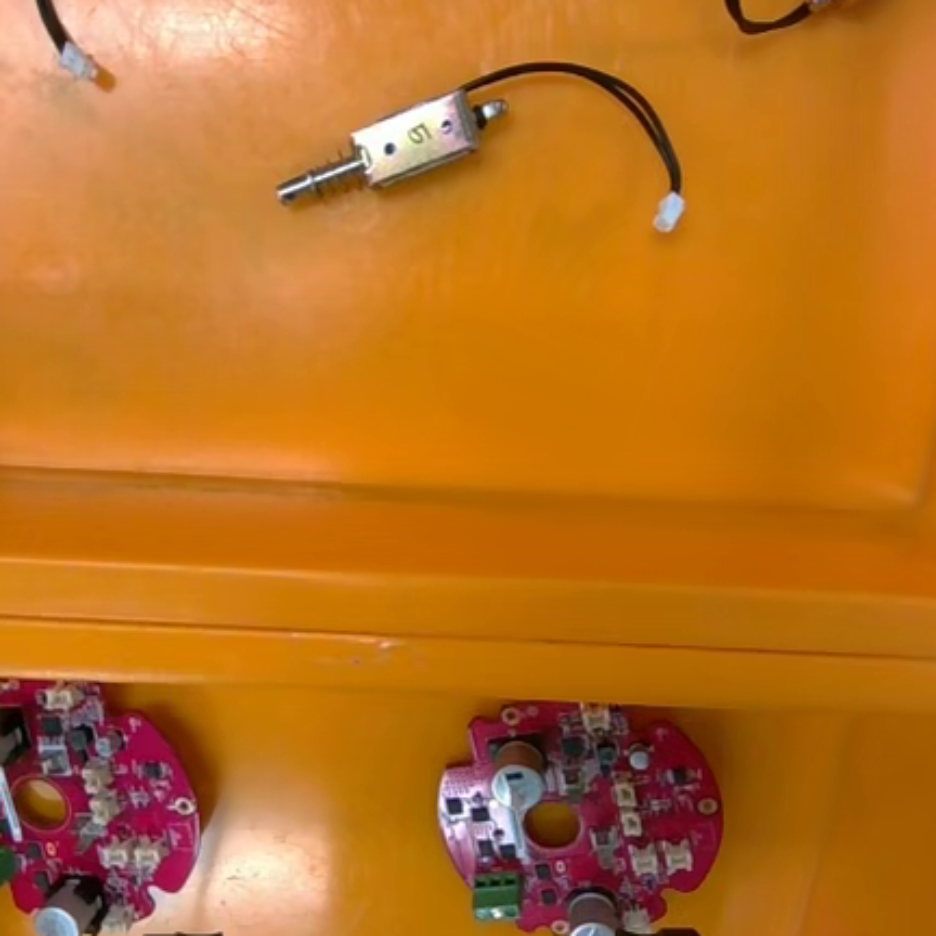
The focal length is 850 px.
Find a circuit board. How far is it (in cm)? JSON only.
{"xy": [534, 811], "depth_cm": 28.1}
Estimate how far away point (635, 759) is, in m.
0.265
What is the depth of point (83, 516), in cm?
21.7
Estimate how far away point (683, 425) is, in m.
0.248
